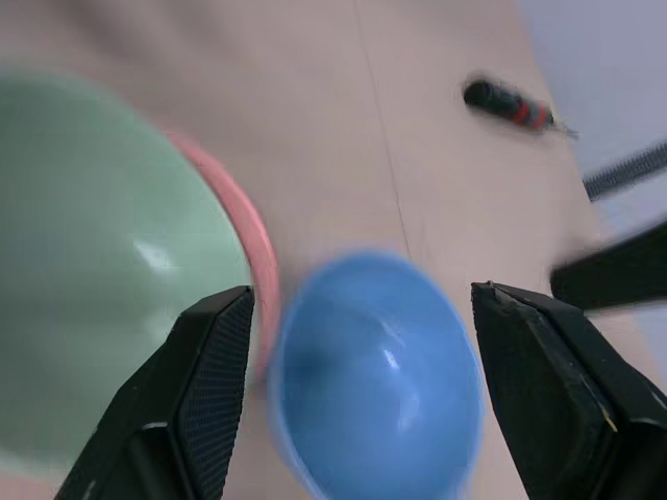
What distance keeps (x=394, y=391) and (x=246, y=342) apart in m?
0.204

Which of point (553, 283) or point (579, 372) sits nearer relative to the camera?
point (579, 372)

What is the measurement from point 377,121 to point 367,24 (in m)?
0.124

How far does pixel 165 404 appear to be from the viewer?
0.060 metres

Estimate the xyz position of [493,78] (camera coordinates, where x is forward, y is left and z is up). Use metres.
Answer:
(0.542, -0.219, 0.226)

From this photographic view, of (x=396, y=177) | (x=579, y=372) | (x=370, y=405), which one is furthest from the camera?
(x=396, y=177)

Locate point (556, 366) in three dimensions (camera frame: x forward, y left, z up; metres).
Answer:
(0.064, -0.036, -0.019)

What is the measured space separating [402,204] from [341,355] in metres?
0.156

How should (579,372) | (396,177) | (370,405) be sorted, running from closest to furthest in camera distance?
(579,372)
(370,405)
(396,177)

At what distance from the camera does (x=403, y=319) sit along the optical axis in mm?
275

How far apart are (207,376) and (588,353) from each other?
2.44 inches

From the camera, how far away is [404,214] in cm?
35.6

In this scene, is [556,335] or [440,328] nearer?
[556,335]

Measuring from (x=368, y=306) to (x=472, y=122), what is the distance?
0.308 m

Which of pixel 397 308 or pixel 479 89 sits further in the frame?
pixel 479 89

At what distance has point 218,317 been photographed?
0.078 metres

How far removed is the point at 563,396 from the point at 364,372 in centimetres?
21.4

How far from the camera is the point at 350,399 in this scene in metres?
0.255

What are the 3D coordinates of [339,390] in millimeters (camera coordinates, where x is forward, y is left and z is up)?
(252, -7, -86)

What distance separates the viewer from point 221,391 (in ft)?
0.250

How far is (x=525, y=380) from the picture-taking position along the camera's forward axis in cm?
7.3

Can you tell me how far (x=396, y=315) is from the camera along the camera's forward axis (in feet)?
0.897

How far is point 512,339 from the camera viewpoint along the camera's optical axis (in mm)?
79
